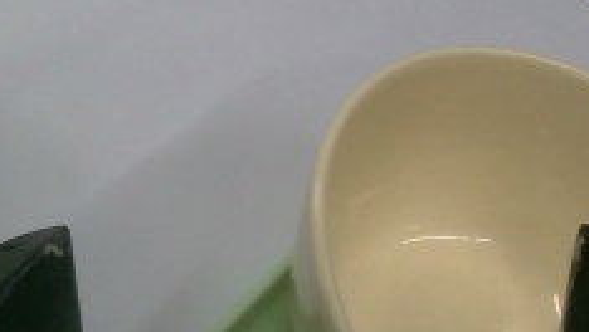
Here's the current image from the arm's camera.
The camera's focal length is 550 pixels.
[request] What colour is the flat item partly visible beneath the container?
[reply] It is green.
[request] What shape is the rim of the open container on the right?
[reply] Rounded, like a circle.
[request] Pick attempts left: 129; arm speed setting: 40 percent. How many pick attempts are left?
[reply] 129 pick attempts
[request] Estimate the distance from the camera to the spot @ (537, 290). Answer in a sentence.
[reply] The estimated depth of the spot @ (537, 290) from the camera is 0.166 m.
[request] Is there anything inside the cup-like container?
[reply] No, it looks empty.
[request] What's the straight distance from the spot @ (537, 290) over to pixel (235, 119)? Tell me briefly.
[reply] Straight-line distance, the spot @ (537, 290) to pixel (235, 119): 0.111 m.
